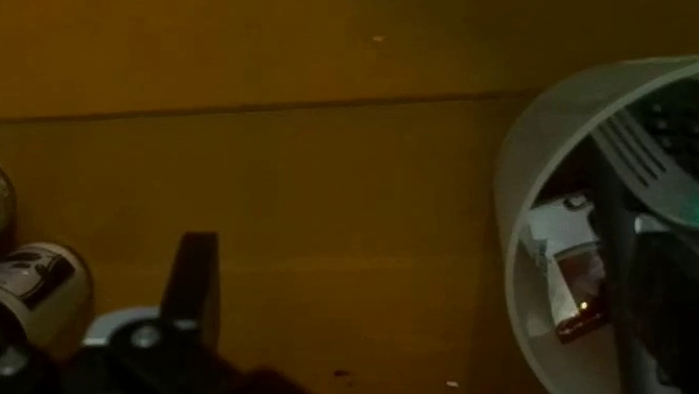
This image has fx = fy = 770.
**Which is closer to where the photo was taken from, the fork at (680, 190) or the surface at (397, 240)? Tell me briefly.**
The nearer one is the fork at (680, 190).

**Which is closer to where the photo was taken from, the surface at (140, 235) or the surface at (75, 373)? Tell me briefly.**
The nearer one is the surface at (75, 373).

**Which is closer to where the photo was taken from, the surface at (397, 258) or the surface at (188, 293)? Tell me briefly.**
The nearer one is the surface at (188, 293).

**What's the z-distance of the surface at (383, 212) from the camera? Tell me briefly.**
36.9 centimetres, roughly.

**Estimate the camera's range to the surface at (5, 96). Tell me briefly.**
Maybe 35.4 centimetres.

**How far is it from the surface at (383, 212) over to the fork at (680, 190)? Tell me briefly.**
roughly 13.3 centimetres

